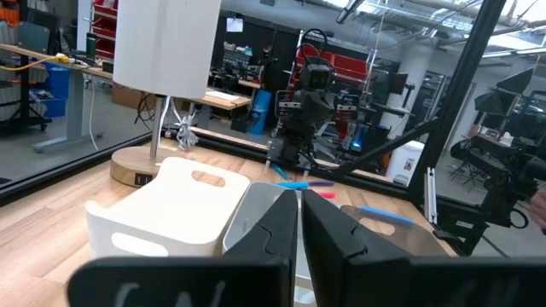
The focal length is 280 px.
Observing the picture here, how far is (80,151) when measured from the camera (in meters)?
2.199

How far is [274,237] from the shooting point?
67 millimetres

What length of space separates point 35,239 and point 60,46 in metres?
2.237

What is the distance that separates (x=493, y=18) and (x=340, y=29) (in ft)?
12.064

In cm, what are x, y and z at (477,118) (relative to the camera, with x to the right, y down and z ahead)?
(240.2, -44.3, 325.2)

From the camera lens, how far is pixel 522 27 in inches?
150.43

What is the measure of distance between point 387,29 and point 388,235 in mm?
4350

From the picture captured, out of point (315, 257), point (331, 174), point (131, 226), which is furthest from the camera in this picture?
point (331, 174)

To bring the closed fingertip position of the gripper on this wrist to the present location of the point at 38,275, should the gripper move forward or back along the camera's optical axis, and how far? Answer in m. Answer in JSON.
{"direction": "forward", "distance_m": 0.162}

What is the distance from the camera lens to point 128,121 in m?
3.182

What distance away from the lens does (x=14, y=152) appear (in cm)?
191.6

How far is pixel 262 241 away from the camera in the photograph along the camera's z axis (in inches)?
2.56

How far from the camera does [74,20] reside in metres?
3.584

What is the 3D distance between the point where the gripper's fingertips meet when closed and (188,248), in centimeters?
18.6

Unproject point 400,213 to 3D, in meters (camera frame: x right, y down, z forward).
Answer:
(0.303, 0.139, 0.666)

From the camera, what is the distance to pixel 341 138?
3.470 m

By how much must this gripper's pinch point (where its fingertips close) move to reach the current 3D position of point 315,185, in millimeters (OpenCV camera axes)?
(92, 56, 599)

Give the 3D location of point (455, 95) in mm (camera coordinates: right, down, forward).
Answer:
(457, -153, 697)

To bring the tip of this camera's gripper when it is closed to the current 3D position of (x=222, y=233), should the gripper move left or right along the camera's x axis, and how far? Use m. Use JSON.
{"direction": "left", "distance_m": 0.065}

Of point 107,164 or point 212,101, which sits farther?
point 212,101

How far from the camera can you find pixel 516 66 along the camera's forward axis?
3.967 metres

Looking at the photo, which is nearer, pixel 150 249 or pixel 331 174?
pixel 150 249

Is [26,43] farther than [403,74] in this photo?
No

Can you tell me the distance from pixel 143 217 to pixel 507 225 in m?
0.930

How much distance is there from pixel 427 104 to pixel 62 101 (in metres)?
4.281

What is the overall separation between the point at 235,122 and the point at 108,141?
56.47 inches

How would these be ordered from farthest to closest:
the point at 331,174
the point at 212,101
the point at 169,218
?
1. the point at 212,101
2. the point at 331,174
3. the point at 169,218
